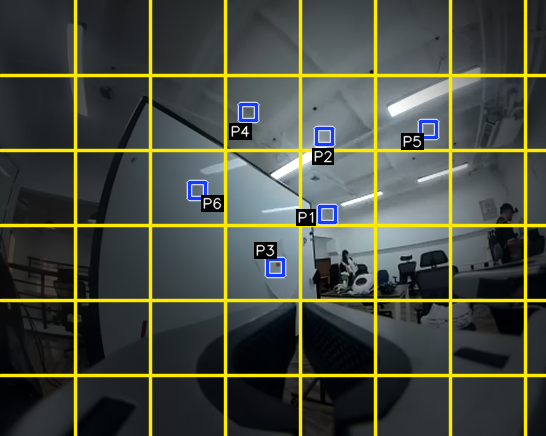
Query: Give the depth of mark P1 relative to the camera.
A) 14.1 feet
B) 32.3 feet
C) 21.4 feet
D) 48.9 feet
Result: C
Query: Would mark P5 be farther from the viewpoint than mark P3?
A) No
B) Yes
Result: B
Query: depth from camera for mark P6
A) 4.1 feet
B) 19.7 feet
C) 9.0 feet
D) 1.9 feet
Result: D
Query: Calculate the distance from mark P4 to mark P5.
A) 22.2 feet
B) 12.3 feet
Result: B
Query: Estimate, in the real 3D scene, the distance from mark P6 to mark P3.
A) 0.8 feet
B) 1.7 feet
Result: B
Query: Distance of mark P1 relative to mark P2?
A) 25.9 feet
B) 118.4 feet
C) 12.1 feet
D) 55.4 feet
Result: C
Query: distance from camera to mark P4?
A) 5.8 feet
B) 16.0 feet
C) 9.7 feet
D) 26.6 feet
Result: C
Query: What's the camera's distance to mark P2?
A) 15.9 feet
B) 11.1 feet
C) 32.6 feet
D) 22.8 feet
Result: B
